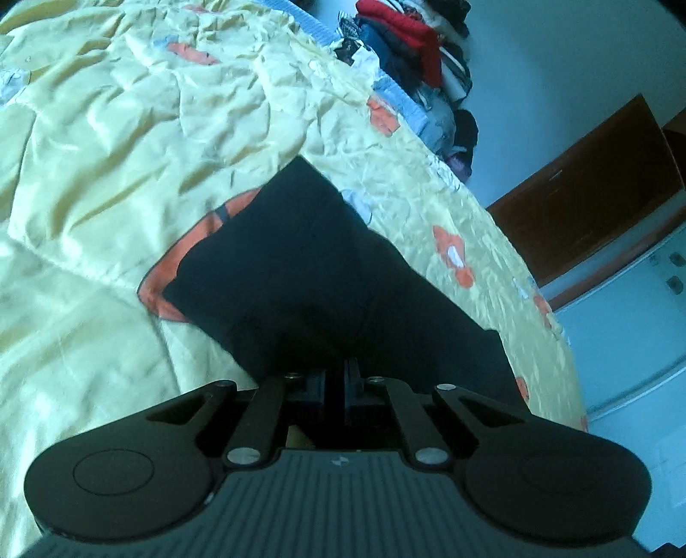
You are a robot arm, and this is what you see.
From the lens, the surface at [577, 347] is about 1149 mm away.
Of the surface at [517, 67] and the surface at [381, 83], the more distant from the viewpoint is the surface at [517, 67].
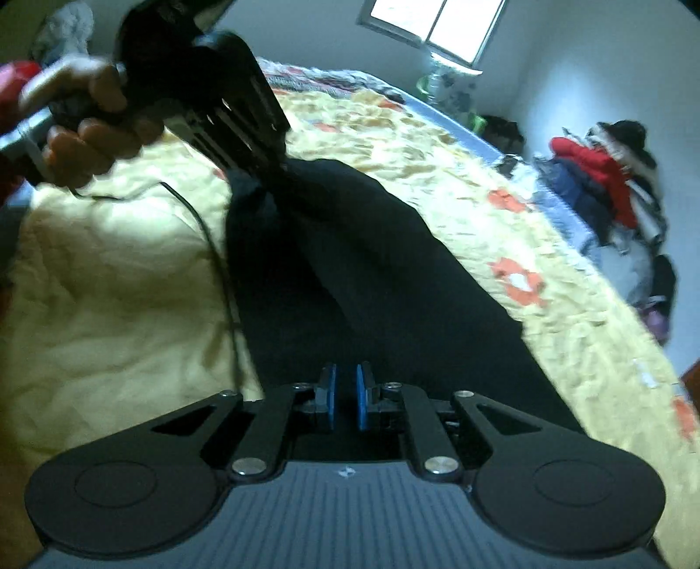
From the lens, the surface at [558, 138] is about 1620 mm away.
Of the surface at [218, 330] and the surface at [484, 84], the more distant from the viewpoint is the surface at [484, 84].
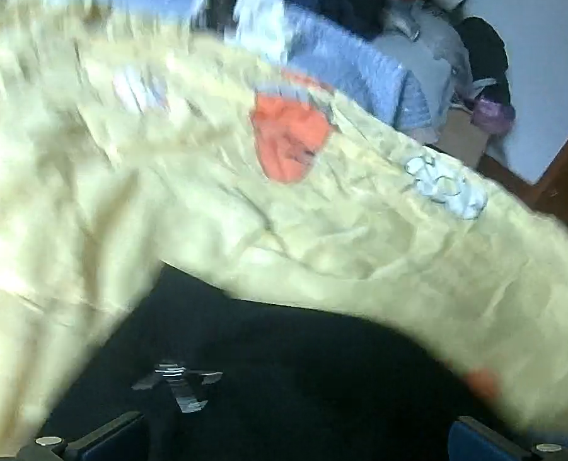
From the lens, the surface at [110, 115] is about 364 mm away.
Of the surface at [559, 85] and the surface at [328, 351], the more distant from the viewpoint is the surface at [559, 85].
